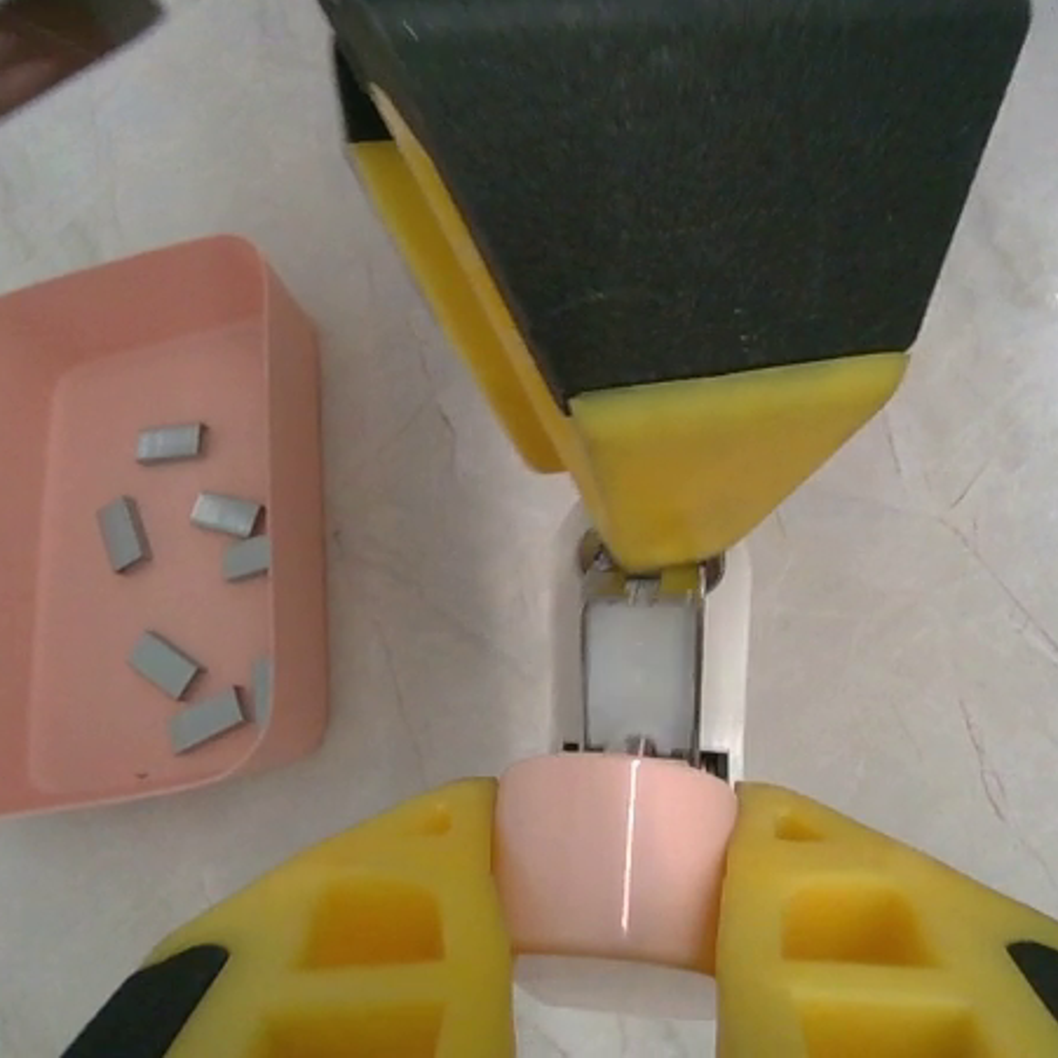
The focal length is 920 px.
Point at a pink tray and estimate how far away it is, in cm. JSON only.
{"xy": [29, 716], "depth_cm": 32.2}
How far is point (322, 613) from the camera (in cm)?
30.5
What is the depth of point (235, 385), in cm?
34.3
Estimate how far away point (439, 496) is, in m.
0.312
